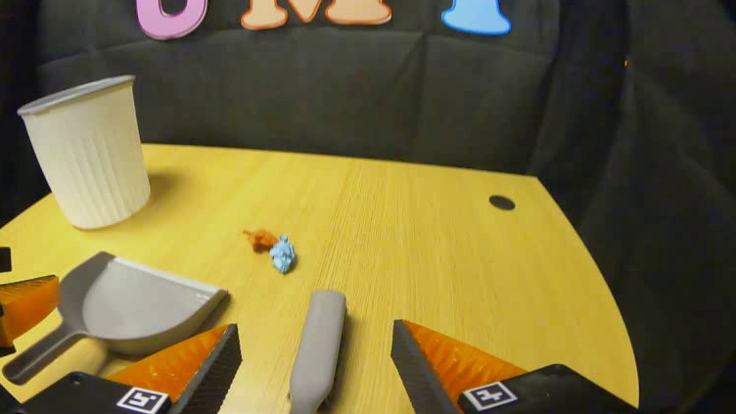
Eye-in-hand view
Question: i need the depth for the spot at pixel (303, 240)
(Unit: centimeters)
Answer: 46.6

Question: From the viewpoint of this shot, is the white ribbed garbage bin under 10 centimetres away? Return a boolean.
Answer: False

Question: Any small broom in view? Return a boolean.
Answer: True

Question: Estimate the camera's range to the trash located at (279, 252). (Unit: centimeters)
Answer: 40.5

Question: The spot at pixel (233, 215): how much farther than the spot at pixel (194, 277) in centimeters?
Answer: 13.1

